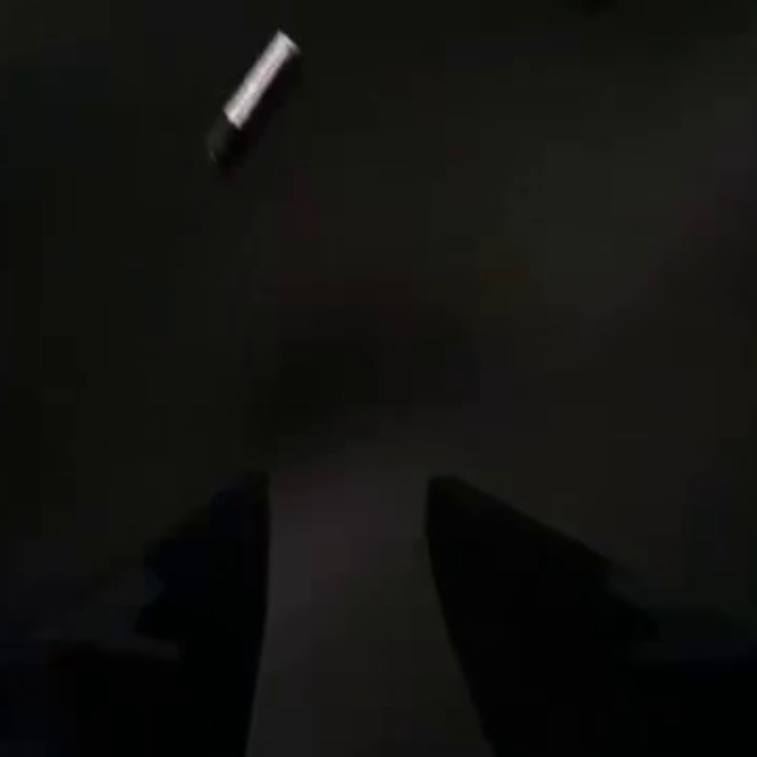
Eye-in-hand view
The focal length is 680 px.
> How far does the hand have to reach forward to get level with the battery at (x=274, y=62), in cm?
15.0 centimeters.
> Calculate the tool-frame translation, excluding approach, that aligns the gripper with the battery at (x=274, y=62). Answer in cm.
Left by 1.3 centimeters; up by 7.9 centimeters.
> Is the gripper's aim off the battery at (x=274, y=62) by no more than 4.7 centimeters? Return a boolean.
False
